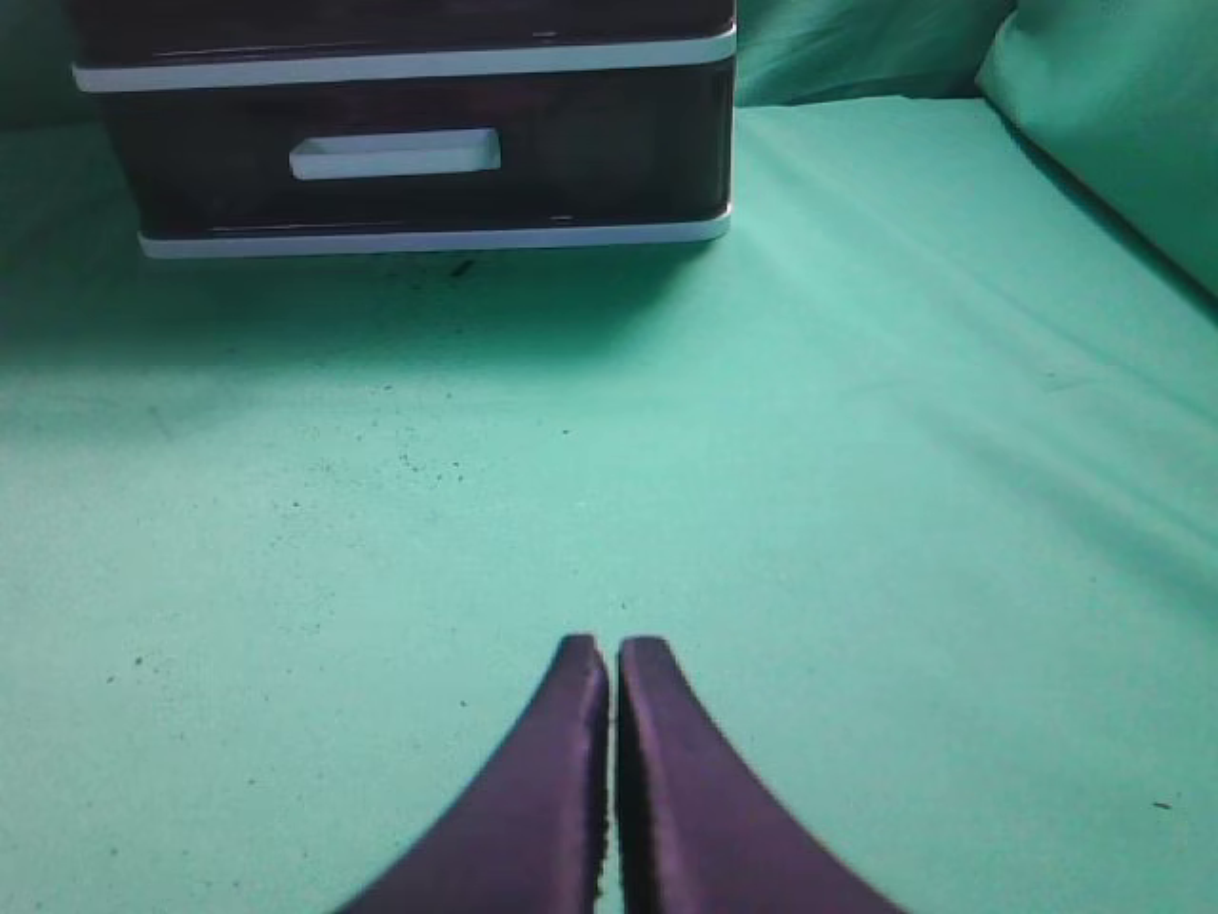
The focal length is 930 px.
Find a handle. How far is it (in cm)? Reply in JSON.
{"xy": [432, 151], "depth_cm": 43.9}
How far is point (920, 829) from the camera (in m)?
0.229
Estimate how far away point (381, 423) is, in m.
0.377
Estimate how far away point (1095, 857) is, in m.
0.220
